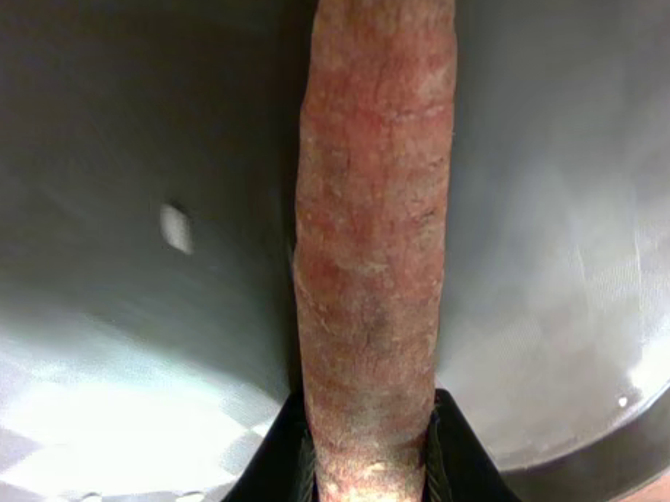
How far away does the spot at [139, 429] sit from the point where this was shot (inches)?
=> 3.6 in.
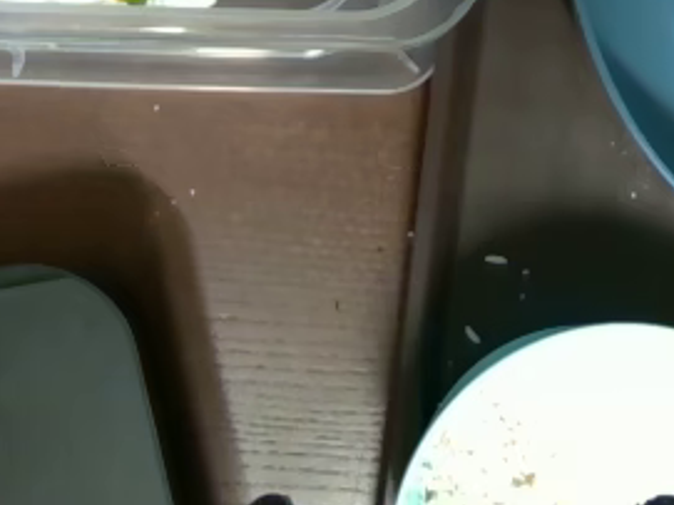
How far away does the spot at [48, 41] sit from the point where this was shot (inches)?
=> 5.9 in.
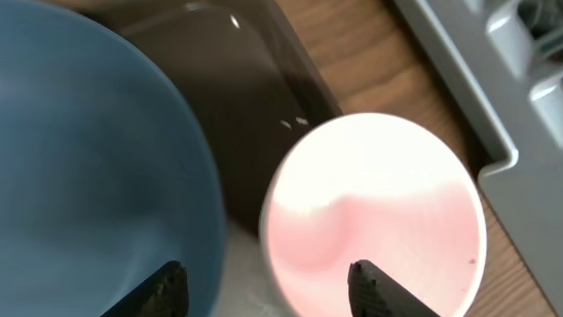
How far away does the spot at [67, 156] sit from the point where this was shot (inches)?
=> 6.7 in.
